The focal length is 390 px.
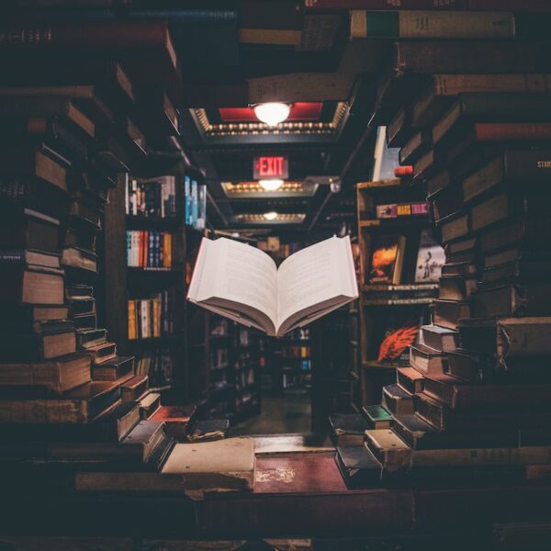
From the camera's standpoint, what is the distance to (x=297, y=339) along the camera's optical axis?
585 cm

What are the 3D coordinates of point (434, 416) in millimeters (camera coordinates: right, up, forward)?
(380, -336, 924)

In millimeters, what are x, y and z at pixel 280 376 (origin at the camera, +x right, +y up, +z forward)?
(76, -1523, 5816)

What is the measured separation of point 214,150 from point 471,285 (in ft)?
11.2

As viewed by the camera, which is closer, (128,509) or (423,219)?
(128,509)

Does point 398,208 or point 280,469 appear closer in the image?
point 280,469

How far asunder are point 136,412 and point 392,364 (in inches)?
75.1

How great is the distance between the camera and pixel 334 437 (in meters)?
1.15

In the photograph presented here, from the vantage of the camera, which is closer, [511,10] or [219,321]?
[511,10]

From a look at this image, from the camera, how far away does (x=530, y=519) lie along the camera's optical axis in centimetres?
87

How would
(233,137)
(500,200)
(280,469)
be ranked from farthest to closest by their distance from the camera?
1. (233,137)
2. (280,469)
3. (500,200)

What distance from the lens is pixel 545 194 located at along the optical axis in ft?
2.72

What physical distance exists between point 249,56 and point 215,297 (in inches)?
26.8

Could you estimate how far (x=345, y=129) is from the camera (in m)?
3.59

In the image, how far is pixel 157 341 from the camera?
2.78 meters

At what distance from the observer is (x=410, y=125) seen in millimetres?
1029

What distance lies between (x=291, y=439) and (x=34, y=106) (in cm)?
303

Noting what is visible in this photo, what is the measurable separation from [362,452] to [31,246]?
0.94m

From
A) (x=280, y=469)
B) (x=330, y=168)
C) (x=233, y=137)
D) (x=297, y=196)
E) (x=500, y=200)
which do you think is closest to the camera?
(x=500, y=200)

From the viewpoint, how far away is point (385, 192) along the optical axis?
2684 millimetres

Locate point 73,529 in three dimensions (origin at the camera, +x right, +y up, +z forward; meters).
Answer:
(-0.45, -0.57, 0.87)

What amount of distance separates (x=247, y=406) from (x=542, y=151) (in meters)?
4.20

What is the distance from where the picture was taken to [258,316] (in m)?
0.92
